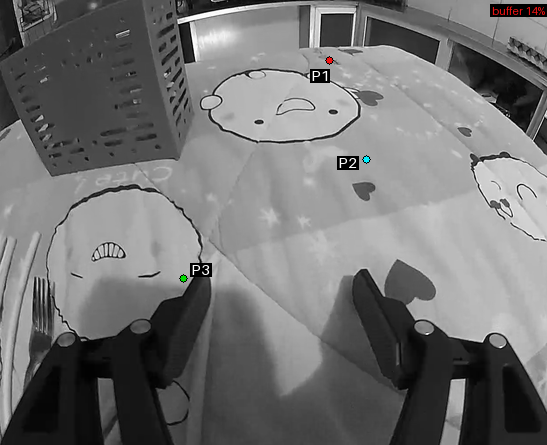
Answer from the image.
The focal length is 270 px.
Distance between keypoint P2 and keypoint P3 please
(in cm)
14.1
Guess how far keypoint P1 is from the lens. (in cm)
30.1
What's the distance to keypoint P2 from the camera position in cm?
17.8
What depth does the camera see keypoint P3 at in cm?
13.8
